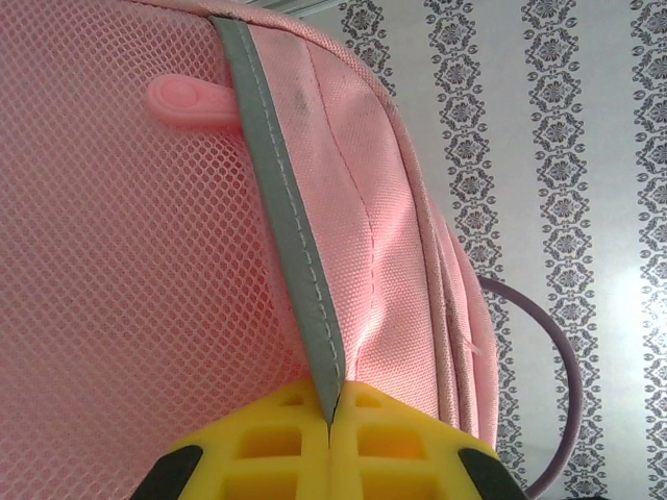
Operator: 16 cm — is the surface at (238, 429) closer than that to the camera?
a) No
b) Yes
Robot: b)
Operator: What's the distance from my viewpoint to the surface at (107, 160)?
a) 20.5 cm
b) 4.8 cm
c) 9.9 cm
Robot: c)
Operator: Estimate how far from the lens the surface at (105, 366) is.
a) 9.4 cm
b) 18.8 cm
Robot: a)
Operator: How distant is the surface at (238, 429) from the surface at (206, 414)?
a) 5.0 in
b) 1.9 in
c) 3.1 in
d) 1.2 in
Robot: d)
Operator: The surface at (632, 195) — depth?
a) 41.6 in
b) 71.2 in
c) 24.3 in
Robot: c)
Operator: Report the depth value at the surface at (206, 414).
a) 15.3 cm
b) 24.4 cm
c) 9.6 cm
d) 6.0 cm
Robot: c)
